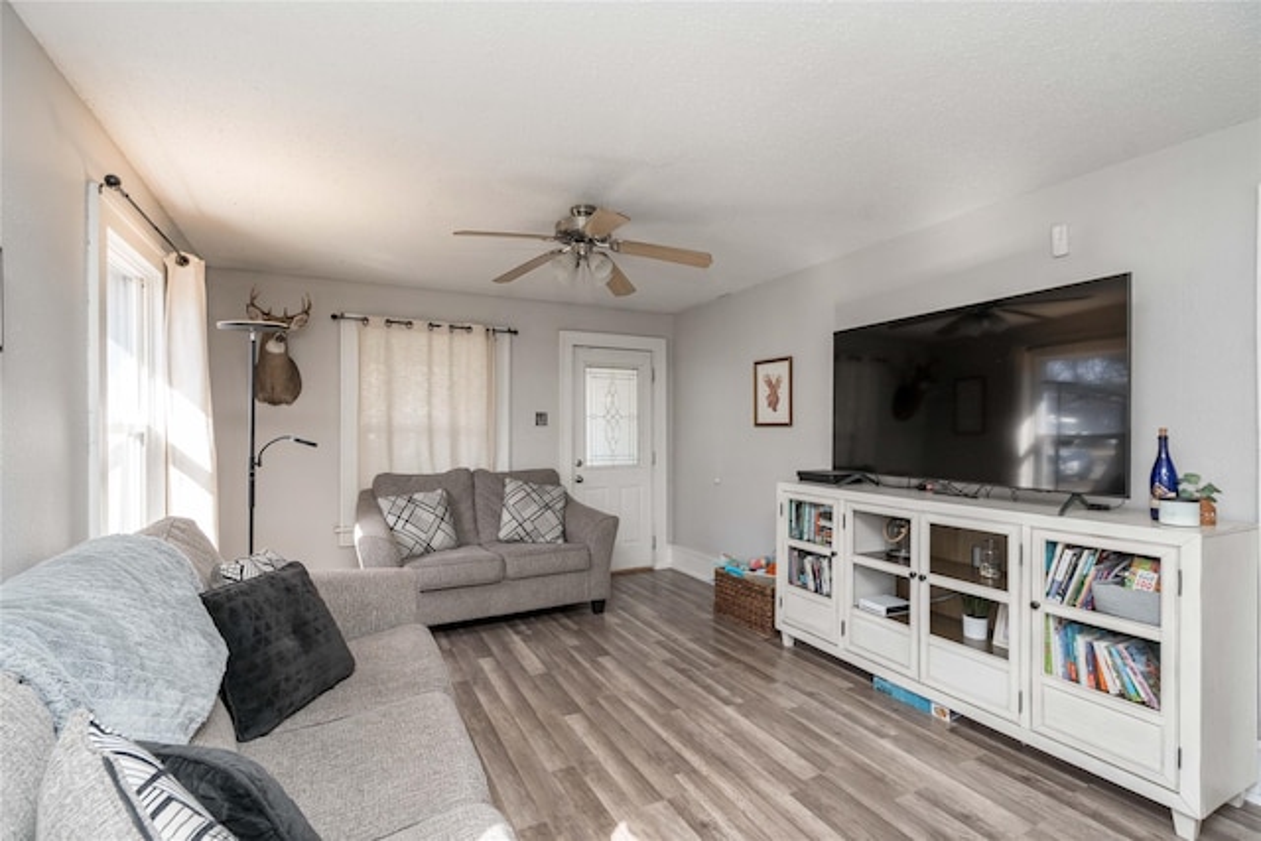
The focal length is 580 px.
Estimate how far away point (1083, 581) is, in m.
2.140
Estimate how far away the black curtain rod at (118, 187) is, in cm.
199.4
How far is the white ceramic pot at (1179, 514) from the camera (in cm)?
193.0
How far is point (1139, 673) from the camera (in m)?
1.972
